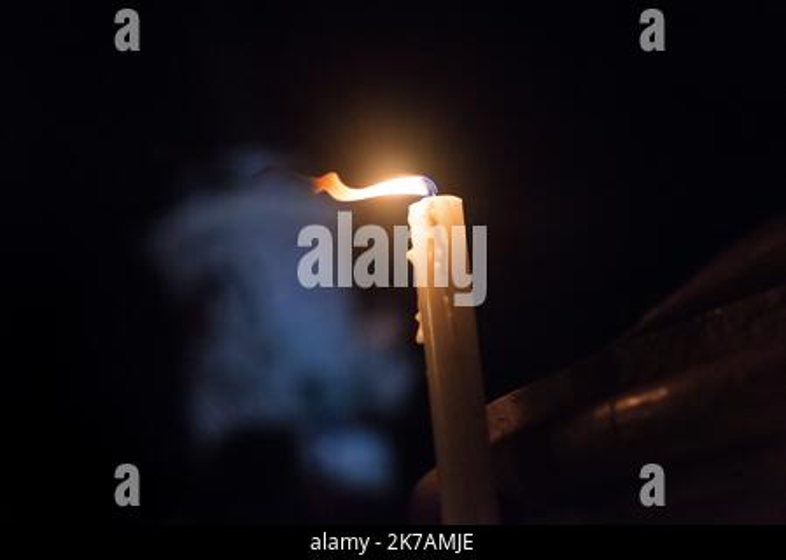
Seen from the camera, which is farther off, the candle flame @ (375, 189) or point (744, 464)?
point (744, 464)
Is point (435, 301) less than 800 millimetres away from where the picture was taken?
yes
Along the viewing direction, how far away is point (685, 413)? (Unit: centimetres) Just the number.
53.8
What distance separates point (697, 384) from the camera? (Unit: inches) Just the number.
21.3
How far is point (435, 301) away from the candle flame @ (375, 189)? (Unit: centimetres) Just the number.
5.2
